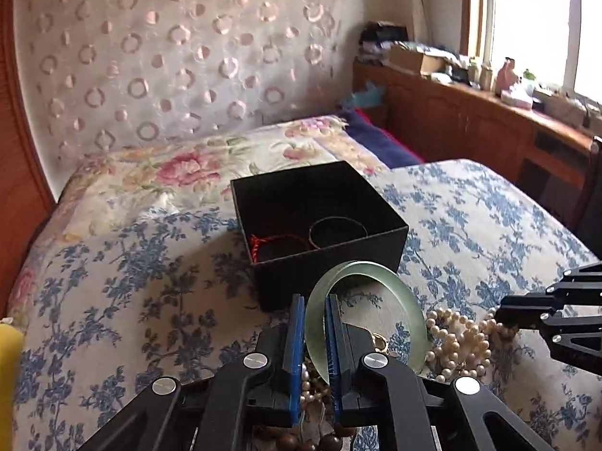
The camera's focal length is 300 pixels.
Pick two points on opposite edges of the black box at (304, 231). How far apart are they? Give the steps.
True size ≈ 14.4 cm
Edges: (246, 247), (393, 209)
Size in the image = √((393 - 246)² + (247 - 209)²) = 152 px
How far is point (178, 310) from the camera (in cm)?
23.4
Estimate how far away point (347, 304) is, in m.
0.244
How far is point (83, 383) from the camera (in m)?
0.164
